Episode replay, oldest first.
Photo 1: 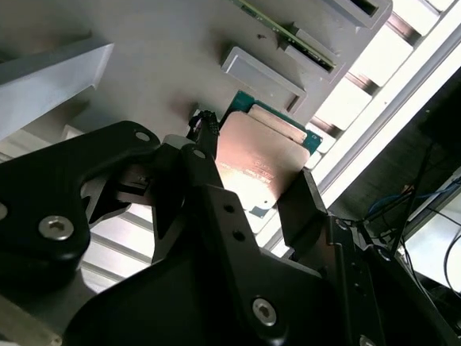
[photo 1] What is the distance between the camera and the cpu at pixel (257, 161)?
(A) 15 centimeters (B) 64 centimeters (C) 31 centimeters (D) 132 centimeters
(A)
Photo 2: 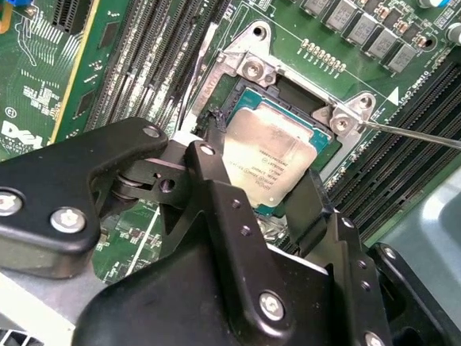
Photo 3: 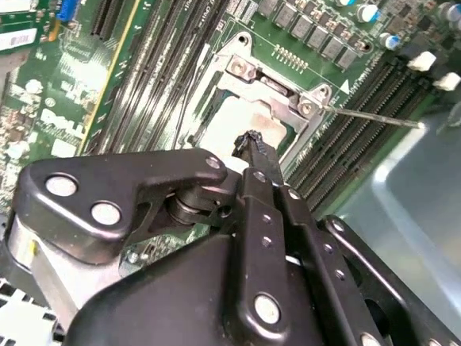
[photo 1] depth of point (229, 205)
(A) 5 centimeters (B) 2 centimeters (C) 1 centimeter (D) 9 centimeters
(D)
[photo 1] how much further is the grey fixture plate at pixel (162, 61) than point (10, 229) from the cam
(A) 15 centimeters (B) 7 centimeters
(A)
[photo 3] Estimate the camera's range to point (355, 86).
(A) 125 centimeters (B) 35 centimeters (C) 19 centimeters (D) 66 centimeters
(C)
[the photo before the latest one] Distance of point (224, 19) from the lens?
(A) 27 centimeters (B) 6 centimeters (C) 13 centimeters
(C)
